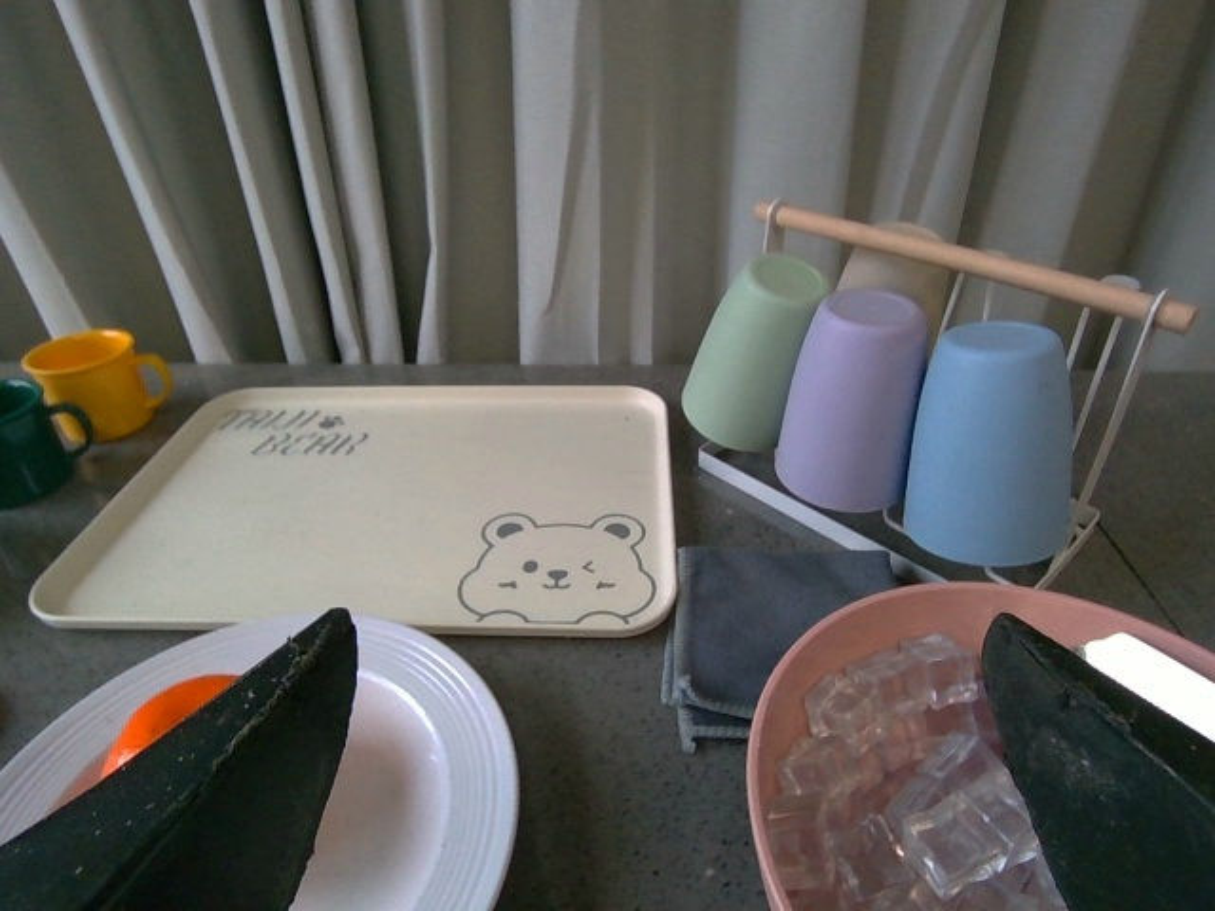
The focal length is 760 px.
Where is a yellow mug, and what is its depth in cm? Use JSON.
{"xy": [90, 369], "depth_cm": 56.3}
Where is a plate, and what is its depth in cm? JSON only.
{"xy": [414, 834], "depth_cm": 31.4}
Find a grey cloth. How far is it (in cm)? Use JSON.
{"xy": [748, 602], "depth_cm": 41.0}
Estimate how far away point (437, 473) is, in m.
0.55
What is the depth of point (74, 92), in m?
0.60
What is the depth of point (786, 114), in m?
0.54
